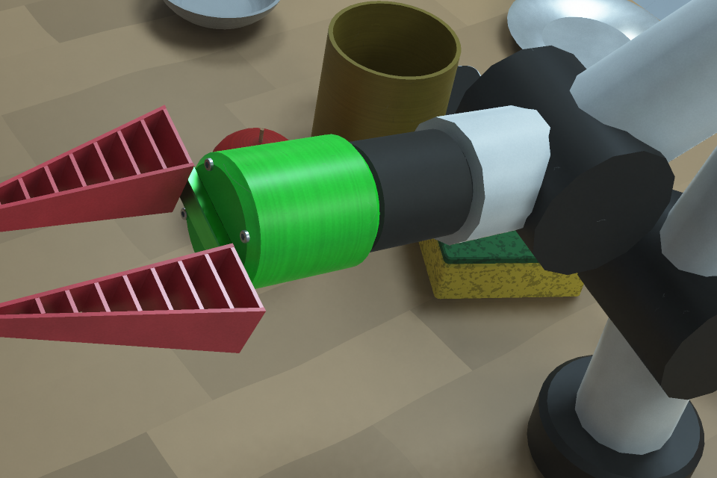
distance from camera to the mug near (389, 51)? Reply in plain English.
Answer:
Seen from the camera, the mug near (389, 51) lies at a depth of 89 cm.
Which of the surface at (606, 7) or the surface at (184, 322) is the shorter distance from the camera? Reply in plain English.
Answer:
Between the surface at (606, 7) and the surface at (184, 322), the one more in the foreground is the surface at (184, 322).
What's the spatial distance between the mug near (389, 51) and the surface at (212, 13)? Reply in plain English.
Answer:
The surface at (212, 13) lies at a distance from the mug near (389, 51) of about 18 cm.
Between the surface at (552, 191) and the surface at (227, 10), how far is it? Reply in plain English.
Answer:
The 3D distance between the surface at (227, 10) and the surface at (552, 191) comes to 52 cm.
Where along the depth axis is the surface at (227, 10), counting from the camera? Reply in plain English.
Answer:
Measured from the camera, the surface at (227, 10) is 101 cm away.
